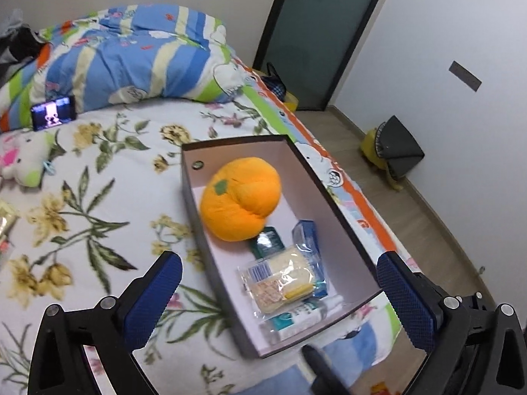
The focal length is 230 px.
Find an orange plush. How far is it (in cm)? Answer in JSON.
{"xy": [241, 195], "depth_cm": 33.1}
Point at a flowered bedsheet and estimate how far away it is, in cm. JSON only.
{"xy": [99, 220], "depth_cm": 31.5}
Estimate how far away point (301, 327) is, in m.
0.286
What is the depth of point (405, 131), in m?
1.539
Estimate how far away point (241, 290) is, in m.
0.332
